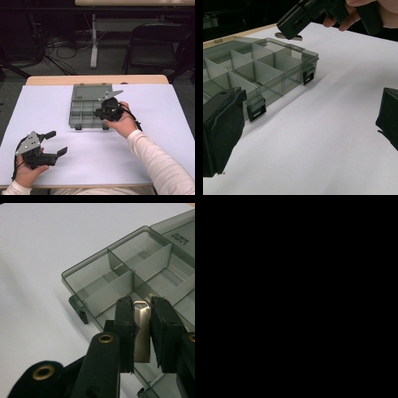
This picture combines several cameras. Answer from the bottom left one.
Question: Which is farther away in this picture, the spot at (58,231) or the spot at (133,251)?
Answer: It would be the spot at (58,231).

Question: Which has the larger distance to the camera, the spot at (67,286) or the spot at (105,280)?
Answer: The more distant is the spot at (105,280).

Question: Checking: how far is the spot at (40,250) from my camera right now?
Answer: Roughly 0.296 meters from the viewpoint.

Question: what is distance of the spot at (45,216) to the camera
Answer: 0.344 meters or so.

Question: At what distance from the camera does the spot at (154,269) appear?
Answer: The spot at (154,269) sits about 0.219 meters away.

Question: What's the 3D distance the spot at (133,251) to the spot at (105,280)?
Answer: My estimate is 0.059 meters.

Question: Could you work out the distance between the spot at (67,286) and the spot at (154,269)?
Answer: It's about 0.109 meters.

